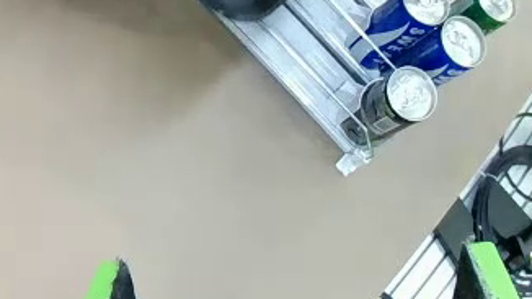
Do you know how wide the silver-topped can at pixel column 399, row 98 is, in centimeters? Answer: My estimate is 5 centimeters.
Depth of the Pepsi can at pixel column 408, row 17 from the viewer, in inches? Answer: It's about 21 inches away.
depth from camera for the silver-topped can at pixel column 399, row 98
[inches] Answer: Looks like 21 inches.
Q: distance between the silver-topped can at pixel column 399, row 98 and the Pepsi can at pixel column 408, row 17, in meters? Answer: I'd say 0.08 meters.
